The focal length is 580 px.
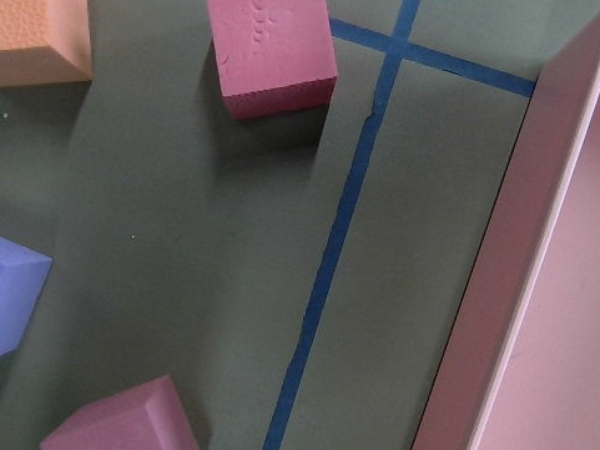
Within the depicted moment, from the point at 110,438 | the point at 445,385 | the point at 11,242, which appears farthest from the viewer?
the point at 11,242

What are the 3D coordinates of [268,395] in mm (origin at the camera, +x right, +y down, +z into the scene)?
(-19, 106, 353)

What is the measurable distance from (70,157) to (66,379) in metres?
0.137

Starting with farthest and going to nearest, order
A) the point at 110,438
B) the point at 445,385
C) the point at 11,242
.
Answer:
the point at 11,242 > the point at 445,385 > the point at 110,438

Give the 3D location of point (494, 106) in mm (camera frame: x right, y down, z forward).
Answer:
(119, -72, 357)

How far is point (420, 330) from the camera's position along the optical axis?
1.161 ft

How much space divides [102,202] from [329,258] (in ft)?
0.470

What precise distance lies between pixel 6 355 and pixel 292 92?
0.236m

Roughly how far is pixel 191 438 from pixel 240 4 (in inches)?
9.77

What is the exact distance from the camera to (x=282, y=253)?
35.4 centimetres

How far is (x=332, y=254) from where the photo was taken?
0.354 metres

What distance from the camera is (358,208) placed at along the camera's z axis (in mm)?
355

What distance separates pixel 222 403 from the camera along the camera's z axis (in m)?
0.352

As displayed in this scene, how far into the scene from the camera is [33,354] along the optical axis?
1.154 feet

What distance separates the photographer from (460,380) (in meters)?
0.300

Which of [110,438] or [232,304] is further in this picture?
[232,304]

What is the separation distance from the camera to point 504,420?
35.3 centimetres

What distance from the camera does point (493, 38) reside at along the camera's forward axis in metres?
0.357

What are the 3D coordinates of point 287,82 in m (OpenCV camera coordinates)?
(-0.006, -0.072, 0.298)

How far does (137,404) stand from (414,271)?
0.178 m

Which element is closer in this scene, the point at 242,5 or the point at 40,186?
the point at 242,5

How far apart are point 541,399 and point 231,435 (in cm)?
19.4
